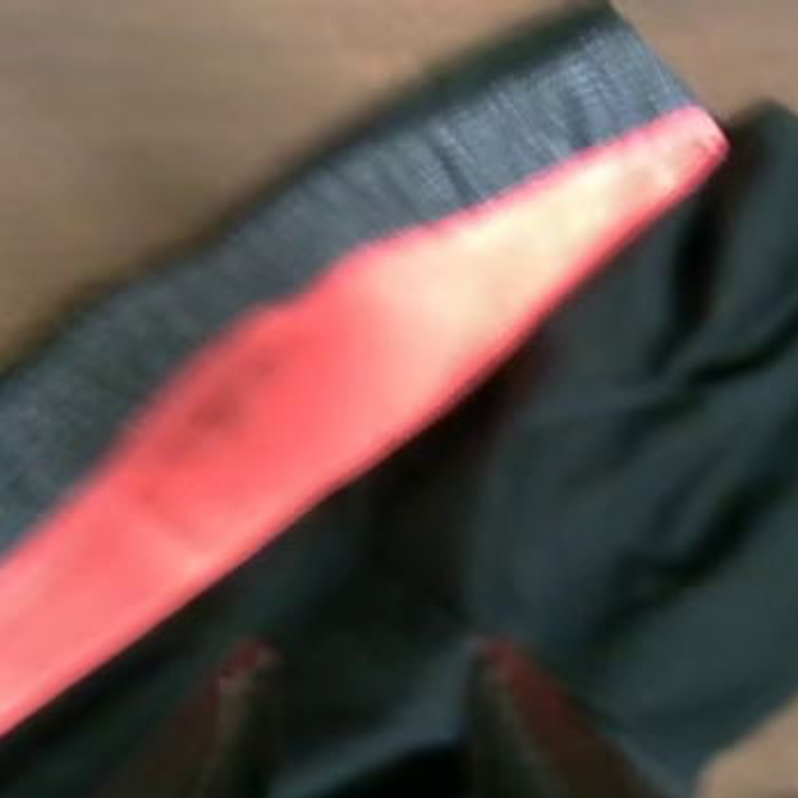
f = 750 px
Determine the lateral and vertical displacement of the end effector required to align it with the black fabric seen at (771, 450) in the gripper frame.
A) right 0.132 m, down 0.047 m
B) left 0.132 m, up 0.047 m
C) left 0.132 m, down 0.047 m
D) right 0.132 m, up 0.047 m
A
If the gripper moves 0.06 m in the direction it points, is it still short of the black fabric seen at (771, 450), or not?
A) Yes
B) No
A
